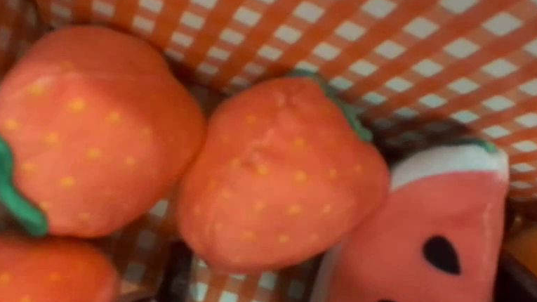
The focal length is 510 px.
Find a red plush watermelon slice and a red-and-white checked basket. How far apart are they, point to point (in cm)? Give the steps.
Red plush watermelon slice: pixel (404, 268), depth ≈ 13.7 cm
Red-and-white checked basket: pixel (481, 45), depth ≈ 11.0 cm
Difference in the image plane ≈ 5.2 cm
Depth difference = 13.7 − 11.0 = 2.7 cm
Total distance = √(difference in the image plane² + depth difference²) = √(5.2² + 2.7²) = 5.9 cm
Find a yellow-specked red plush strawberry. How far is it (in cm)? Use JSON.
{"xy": [282, 175], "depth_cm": 13.1}
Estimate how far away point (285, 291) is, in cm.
17.7
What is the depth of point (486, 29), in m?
0.105
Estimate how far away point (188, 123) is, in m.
0.138
